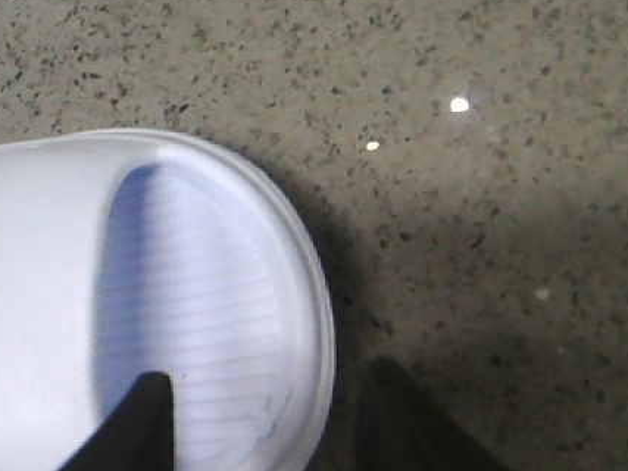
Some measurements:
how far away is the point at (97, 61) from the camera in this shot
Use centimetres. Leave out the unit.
22.1
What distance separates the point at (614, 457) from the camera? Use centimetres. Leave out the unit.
16.2
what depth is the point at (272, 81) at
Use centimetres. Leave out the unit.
20.6
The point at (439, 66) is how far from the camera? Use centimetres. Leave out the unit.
19.5
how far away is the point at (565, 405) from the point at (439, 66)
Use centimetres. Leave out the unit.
9.1
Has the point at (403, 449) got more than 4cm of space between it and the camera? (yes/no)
Yes.
